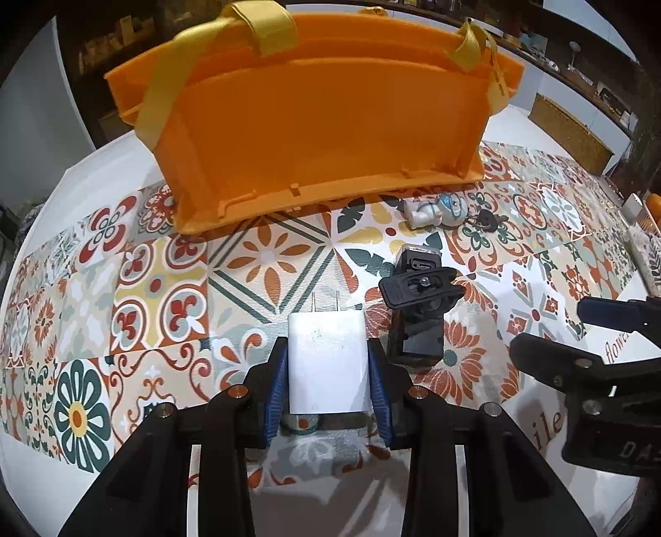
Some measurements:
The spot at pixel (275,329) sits 145 millimeters from the camera.
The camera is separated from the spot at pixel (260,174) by 163 millimeters.
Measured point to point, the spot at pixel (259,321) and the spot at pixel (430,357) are 98 millimeters apart.
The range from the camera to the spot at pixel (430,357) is 117 millimeters.
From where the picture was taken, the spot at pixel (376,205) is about 199 millimeters away.
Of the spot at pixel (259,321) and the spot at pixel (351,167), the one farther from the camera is the spot at pixel (351,167).
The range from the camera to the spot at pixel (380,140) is 162 millimeters.
